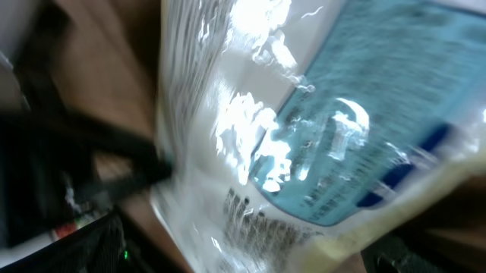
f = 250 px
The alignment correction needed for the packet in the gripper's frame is 2.9 centimetres to the right and 4.6 centimetres up.
